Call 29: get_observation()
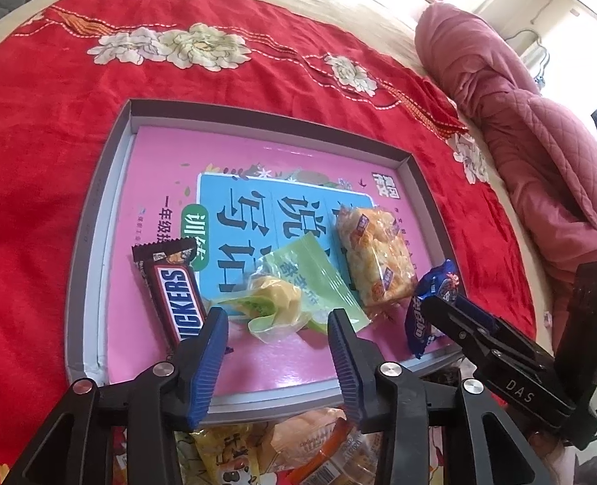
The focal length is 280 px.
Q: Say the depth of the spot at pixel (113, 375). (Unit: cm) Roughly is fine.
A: Approx. 12 centimeters
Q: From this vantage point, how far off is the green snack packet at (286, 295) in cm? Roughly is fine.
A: Approx. 16 centimeters
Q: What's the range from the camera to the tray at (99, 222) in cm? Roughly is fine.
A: Approx. 15 centimeters
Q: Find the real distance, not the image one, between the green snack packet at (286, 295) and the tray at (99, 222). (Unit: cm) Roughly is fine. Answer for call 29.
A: Approx. 13 centimeters
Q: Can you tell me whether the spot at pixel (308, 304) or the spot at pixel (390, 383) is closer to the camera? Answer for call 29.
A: The spot at pixel (390, 383)
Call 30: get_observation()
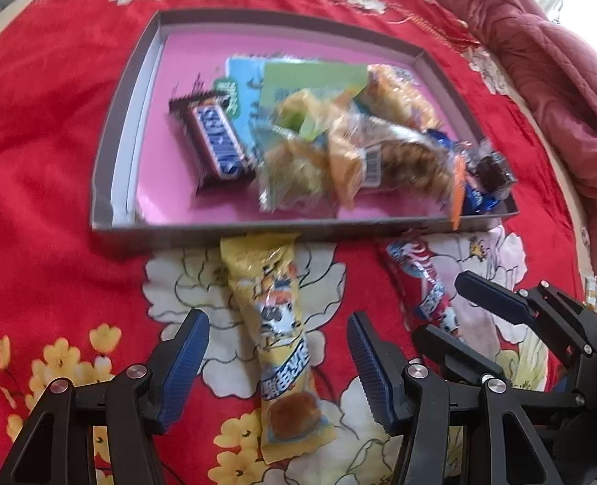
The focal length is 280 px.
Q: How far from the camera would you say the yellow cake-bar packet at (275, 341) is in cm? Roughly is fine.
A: Approx. 12 centimeters
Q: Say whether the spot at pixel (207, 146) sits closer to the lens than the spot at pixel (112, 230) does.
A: No
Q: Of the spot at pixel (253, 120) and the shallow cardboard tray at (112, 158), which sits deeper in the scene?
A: The spot at pixel (253, 120)
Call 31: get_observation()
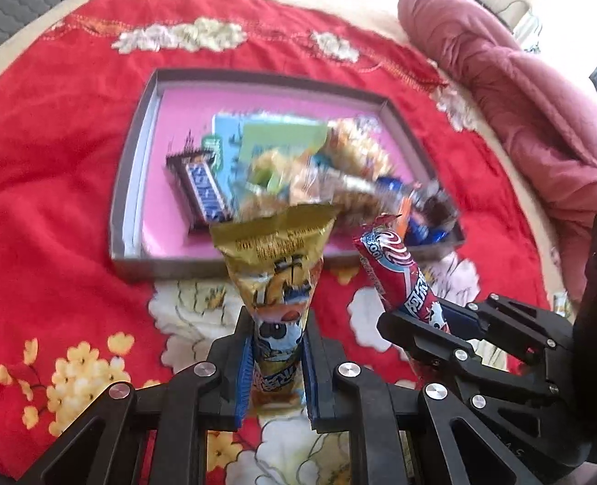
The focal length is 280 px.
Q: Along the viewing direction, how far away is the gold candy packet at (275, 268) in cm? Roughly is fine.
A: Approx. 9 centimeters
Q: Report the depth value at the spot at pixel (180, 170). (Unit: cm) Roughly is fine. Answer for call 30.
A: Approx. 15 centimeters
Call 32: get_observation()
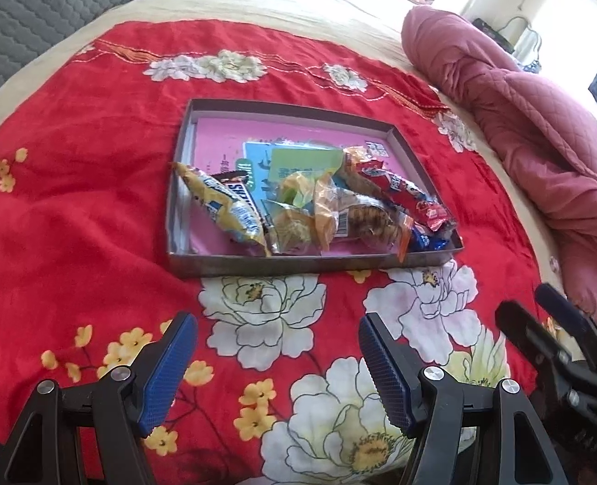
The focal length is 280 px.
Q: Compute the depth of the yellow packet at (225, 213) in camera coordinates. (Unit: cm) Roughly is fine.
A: Approx. 21 centimeters
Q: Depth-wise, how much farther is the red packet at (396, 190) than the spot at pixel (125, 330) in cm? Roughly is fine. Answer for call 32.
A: Approx. 9 centimeters
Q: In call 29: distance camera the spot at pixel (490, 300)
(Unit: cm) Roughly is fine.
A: Approx. 31 centimeters
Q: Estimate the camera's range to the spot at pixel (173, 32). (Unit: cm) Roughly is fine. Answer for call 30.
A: Approx. 19 centimeters
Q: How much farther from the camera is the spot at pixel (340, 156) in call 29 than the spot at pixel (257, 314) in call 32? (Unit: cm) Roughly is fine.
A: 8 centimeters
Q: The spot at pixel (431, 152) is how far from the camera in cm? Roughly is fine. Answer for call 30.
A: Approx. 15 centimeters
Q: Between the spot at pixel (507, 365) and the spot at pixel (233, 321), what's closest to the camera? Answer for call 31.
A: The spot at pixel (233, 321)
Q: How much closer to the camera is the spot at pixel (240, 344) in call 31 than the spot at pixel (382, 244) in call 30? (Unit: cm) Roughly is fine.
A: 8 centimeters
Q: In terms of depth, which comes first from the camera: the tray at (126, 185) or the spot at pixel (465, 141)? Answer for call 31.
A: The tray at (126, 185)
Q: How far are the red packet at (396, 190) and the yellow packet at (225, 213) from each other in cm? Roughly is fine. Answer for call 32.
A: Approx. 16 centimeters
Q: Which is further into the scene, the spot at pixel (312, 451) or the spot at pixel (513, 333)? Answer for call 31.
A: The spot at pixel (312, 451)
